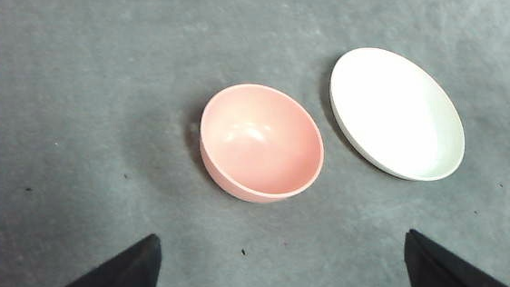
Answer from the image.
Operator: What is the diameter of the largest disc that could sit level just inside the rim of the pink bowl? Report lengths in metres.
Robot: ~0.12m.
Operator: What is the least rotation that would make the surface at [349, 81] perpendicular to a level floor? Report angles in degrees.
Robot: ~65 deg.
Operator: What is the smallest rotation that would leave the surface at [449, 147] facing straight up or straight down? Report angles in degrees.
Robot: ~28 deg.
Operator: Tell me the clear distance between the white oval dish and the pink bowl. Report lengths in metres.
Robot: ~0.06m.
